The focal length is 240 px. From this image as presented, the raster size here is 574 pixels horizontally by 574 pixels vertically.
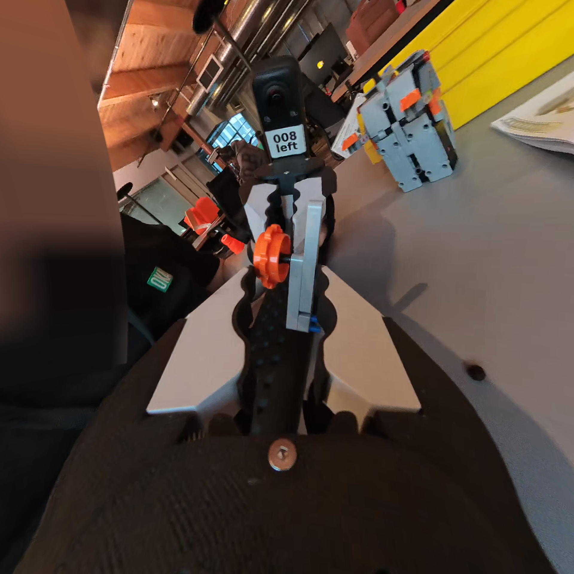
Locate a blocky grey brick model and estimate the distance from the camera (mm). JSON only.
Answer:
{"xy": [410, 124], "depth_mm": 247}

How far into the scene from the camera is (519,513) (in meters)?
0.046

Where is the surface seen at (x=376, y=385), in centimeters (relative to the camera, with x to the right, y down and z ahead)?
(2.5, 2.8, 6.8)

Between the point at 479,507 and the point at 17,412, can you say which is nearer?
the point at 479,507

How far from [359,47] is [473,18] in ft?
8.808

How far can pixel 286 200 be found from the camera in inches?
9.65

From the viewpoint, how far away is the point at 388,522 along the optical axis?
4.1cm

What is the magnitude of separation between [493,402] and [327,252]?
25.8cm

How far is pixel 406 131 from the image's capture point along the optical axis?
0.254 m

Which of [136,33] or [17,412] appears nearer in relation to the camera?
[17,412]

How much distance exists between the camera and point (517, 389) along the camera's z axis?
0.117m

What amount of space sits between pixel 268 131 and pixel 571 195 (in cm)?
24.3

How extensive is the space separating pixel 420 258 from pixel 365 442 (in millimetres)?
204

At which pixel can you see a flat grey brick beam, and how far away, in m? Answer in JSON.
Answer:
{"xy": [305, 264], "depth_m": 0.145}

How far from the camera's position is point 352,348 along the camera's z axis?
0.079m

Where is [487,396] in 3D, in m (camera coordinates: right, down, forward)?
(0.103, 0.056, 0.124)

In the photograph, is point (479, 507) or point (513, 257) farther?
point (513, 257)

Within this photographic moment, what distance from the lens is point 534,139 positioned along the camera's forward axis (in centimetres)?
20.2

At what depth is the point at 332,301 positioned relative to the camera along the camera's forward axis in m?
0.101
